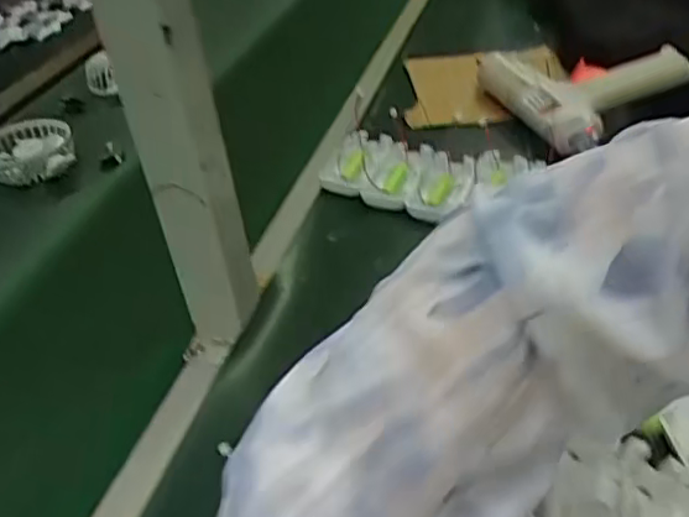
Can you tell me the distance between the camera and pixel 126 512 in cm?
42.4

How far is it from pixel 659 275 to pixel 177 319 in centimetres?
34.9

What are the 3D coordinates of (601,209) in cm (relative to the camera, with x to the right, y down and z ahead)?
(8.5, -1.6, 23.3)

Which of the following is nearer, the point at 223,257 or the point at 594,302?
the point at 594,302

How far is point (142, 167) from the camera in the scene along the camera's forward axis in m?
0.424

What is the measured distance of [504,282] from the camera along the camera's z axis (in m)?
0.238

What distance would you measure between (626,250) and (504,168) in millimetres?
432

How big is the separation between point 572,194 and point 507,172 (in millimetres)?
414

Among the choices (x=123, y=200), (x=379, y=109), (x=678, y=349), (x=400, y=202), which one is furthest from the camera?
(x=379, y=109)

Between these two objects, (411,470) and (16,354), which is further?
(16,354)

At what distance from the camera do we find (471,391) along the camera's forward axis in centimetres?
23.4

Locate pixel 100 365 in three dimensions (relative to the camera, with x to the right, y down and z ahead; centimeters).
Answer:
(-16.9, 7.4, 50.1)

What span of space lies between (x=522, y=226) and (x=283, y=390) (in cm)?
10.3

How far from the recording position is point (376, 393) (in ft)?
0.767

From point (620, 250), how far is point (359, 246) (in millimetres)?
366

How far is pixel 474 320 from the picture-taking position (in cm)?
23.8

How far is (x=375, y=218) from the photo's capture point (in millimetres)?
609

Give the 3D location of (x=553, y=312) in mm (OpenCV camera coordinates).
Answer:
(68, 17, 230)

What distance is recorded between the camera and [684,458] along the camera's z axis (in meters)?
0.404

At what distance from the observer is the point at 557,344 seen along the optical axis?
0.770 feet

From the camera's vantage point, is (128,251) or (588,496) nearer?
(588,496)

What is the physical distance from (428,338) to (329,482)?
0.057 metres

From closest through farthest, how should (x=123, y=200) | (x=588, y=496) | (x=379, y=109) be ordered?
1. (x=588, y=496)
2. (x=123, y=200)
3. (x=379, y=109)
